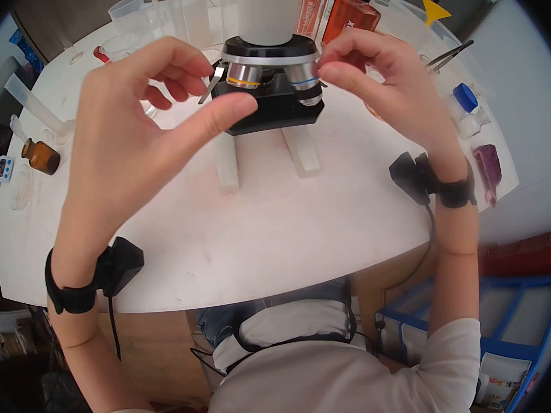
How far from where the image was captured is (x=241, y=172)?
23.2 centimetres

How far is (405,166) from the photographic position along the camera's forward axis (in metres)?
0.195

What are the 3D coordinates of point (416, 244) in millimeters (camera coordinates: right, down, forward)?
(196, 51, 243)

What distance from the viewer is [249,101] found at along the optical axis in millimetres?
94

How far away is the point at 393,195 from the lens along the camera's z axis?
245mm

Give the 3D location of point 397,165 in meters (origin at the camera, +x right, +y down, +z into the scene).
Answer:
(0.132, -0.044, 0.199)

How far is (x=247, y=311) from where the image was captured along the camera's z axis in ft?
1.062

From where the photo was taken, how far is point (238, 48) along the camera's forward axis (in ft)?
0.315

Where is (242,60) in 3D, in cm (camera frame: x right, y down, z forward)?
(-1.8, -8.4, 9.9)

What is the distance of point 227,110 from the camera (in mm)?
92

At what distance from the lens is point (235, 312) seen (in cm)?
33.6

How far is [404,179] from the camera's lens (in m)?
0.198
